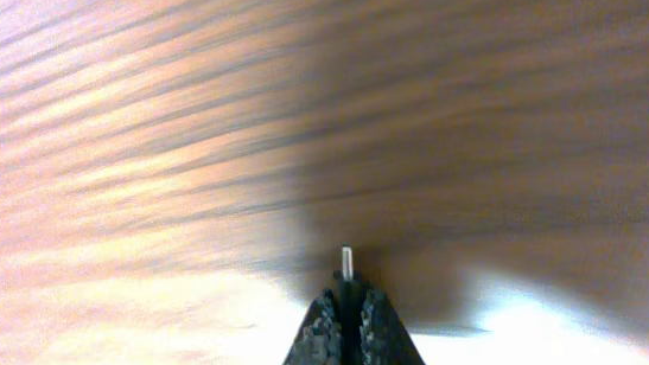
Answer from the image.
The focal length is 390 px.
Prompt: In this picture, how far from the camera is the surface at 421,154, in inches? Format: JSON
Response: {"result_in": 3.4}

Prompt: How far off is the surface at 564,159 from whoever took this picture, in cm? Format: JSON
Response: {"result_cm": 7.7}

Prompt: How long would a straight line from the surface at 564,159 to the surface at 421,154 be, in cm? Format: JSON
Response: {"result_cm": 2.9}

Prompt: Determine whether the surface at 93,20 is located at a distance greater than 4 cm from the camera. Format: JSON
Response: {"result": true}

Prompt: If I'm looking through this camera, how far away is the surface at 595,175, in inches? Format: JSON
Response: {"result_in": 3.0}

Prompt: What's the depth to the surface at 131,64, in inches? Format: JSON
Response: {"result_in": 4.2}

